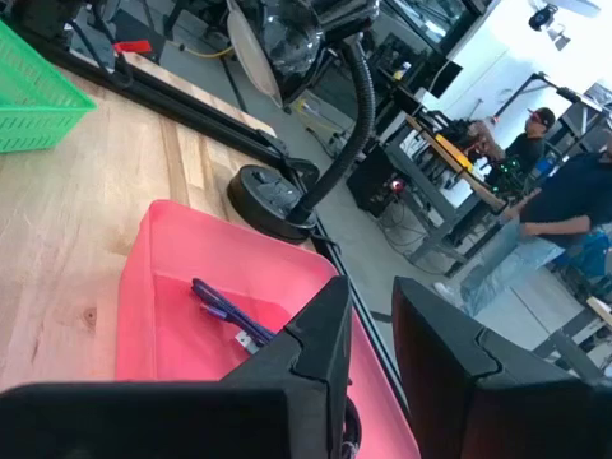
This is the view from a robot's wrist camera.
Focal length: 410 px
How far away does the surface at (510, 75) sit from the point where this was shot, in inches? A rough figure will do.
177
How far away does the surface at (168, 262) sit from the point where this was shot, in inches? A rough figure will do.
14
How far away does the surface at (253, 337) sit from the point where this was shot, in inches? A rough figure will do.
14
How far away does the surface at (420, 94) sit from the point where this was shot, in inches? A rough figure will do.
147
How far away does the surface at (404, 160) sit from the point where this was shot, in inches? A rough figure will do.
140
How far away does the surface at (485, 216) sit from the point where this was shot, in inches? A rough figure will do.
129
